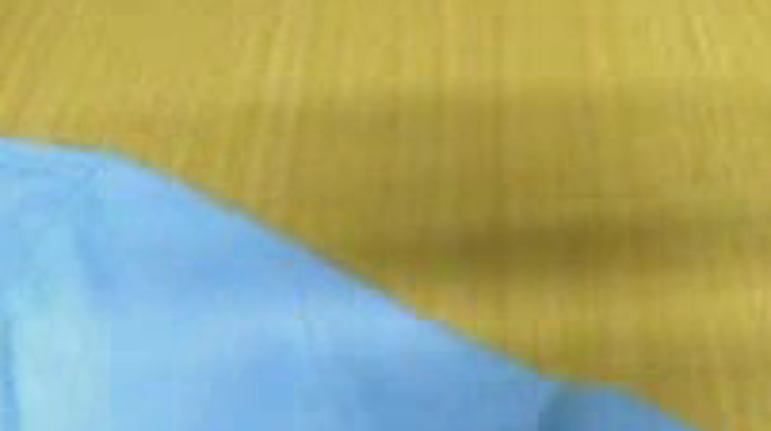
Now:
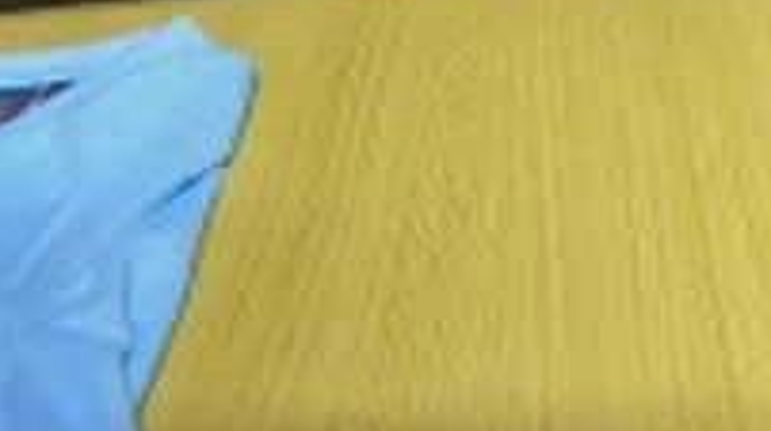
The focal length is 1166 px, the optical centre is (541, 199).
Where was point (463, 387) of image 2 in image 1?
out of view
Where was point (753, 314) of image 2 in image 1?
out of view
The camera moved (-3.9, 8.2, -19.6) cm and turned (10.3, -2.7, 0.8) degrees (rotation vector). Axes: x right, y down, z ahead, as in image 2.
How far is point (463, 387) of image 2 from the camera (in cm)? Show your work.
Same point in image 1: out of view, so can't triangulate
Depth ≈ 29.7 cm
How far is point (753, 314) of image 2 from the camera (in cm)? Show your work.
Same point in image 1: out of view, so can't triangulate
Depth ≈ 31.2 cm
